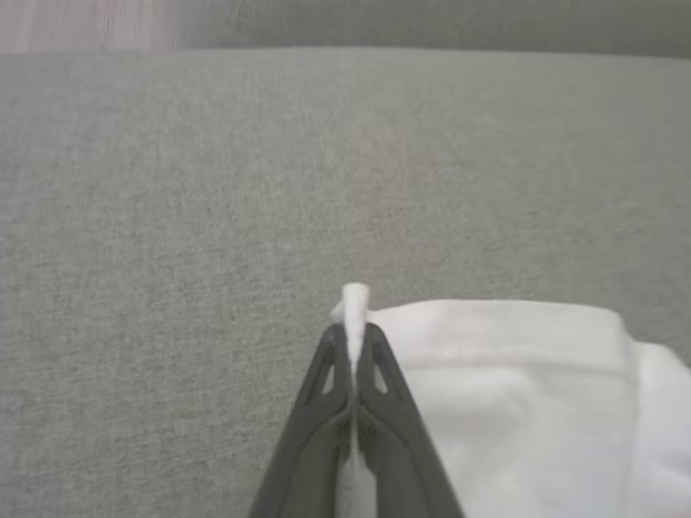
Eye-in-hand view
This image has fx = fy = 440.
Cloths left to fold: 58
1. Tell me which of pixel <76, 118> and pixel <78, 481> sits nearer to the lens.
pixel <78, 481>
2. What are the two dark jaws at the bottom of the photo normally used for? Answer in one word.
Gripping
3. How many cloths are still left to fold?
58 cloths
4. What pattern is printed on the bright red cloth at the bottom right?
The cloth is white, not red, and has no visible printed pattern.
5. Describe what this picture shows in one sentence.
A dark two-fingered gripper is pinching a piece of white cloth in front of a grey fabric surface.
